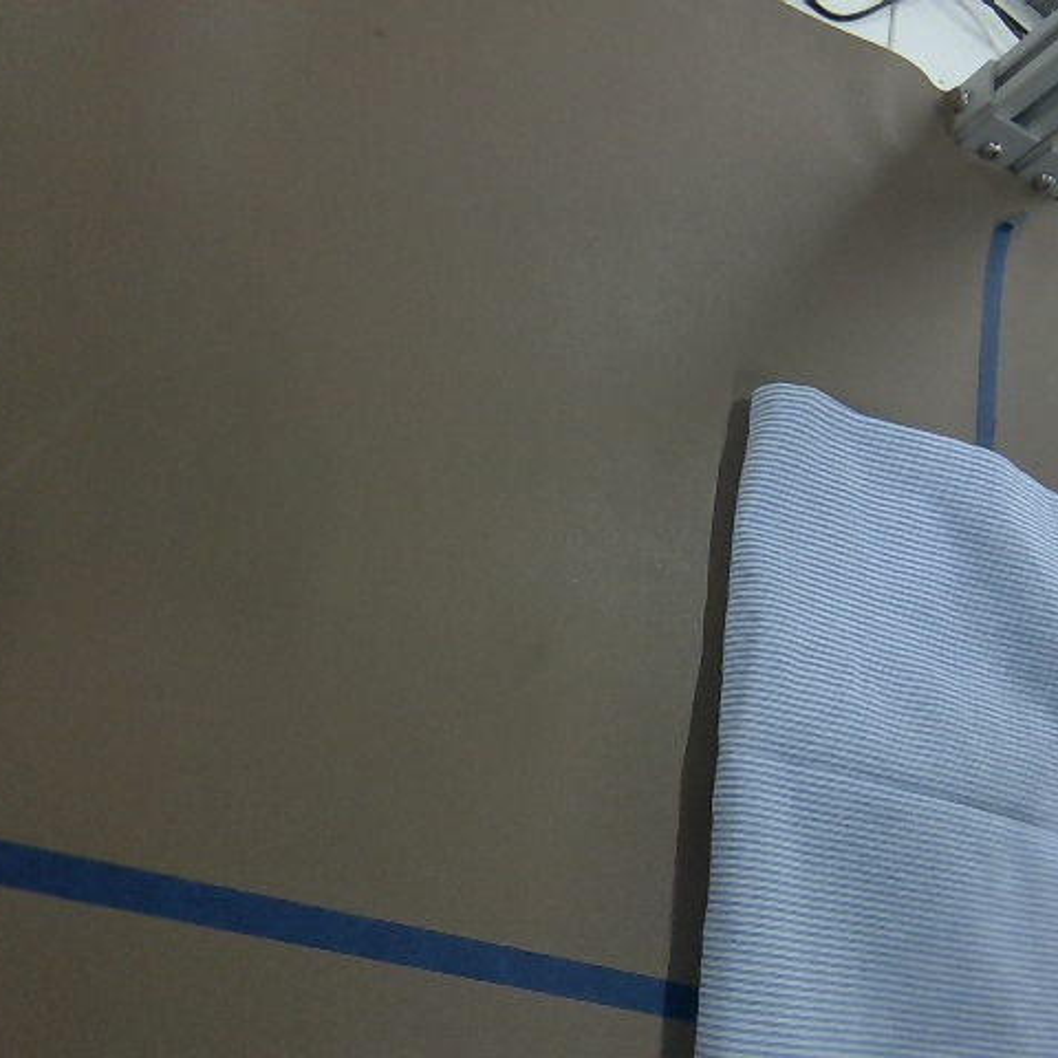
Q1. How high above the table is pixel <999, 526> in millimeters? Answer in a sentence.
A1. Measured up from the table, pixel <999, 526> is at 17 millimeters.

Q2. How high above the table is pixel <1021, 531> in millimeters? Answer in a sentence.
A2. Measured up from the table, pixel <1021, 531> is at 17 millimeters.

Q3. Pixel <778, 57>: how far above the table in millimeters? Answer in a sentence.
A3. Pixel <778, 57> is 0 millimeters above the table.

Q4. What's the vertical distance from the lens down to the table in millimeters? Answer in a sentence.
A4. The camera is 290 millimeters above the table.

